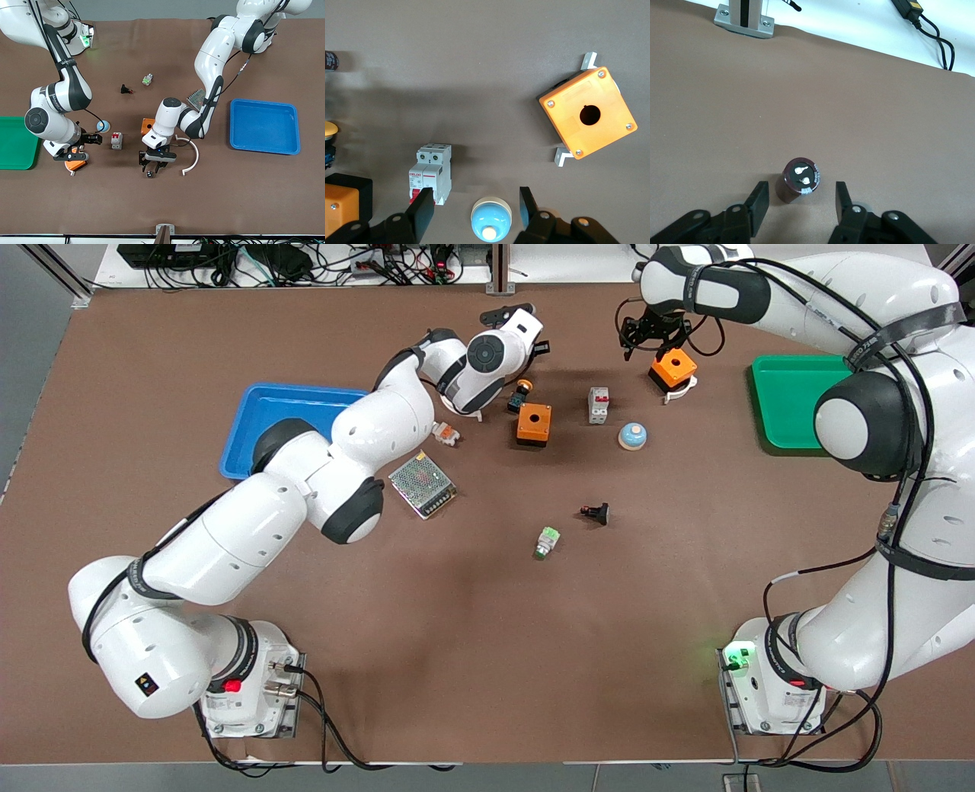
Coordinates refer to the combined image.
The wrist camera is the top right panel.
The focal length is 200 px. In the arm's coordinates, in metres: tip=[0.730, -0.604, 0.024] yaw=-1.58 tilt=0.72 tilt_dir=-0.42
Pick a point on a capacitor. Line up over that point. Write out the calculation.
Capacitor: pixel (800, 179)
Going straight down, the gripper lands at: (801, 198)
Gap right in the picture: about -0.007 m
Gap up in the picture: about 0.011 m
Picture right, in the arm's axes = (cos(yaw), sin(yaw)) = (cos(-1.58), sin(-1.58)) = (-0.009, -1.000)
Picture up, in the arm's axes = (-sin(yaw), cos(yaw)) = (1.000, -0.009)
Move = gap right * picture right + gap up * picture up = -0.007 * (-0.009, -1.000) + 0.011 * (1.000, -0.009) = (0.011, 0.007) m
Target = tip + move = (0.730, -0.604) + (0.011, 0.007) = (0.741, -0.597) m
Length of the move = sqrt(0.011^2 + 0.007^2) = 0.013 m
Lined up to begin with (within 0.02 m)? 0.013 < 0.02, so yes
